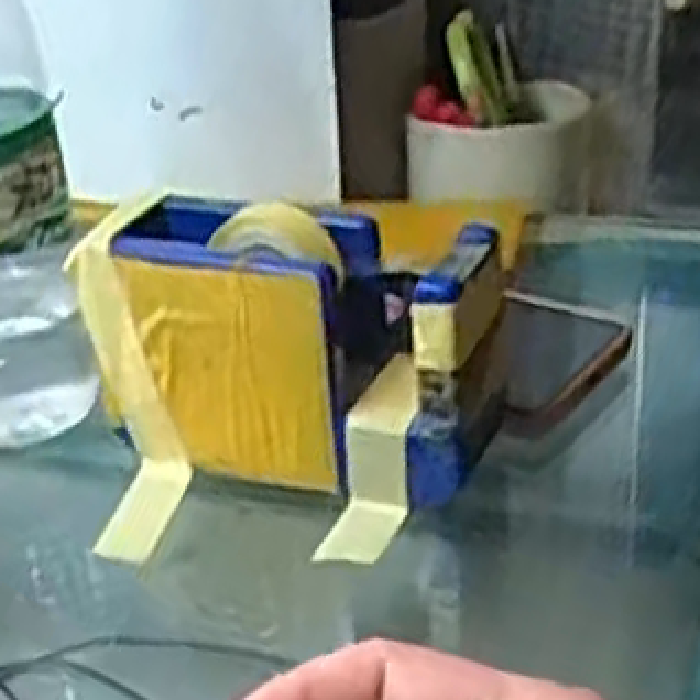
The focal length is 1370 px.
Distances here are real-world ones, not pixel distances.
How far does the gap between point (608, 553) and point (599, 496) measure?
3.0 cm

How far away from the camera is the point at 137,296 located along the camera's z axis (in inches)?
17.79

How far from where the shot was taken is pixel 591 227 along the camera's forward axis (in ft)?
2.059

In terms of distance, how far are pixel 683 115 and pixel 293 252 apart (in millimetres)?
302

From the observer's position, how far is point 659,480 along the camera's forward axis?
2.307ft

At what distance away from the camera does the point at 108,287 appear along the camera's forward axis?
45.4 centimetres

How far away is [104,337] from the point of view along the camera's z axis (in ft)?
1.532

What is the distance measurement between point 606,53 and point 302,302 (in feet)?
1.155

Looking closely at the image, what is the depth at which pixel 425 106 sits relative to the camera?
0.671 m

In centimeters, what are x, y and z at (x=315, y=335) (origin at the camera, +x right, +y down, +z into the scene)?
(-1.1, -0.4, 43.1)

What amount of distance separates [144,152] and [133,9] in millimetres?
77

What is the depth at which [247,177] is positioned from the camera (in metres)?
0.679

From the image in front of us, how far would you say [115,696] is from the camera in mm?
621

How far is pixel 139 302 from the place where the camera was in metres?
0.453

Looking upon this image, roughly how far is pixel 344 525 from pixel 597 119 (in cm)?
30.1

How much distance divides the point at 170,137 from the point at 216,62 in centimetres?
5.3

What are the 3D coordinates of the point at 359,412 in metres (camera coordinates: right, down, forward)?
(0.003, 0.020, 0.439)

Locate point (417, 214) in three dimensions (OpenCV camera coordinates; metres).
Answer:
(0.029, -0.059, 0.629)
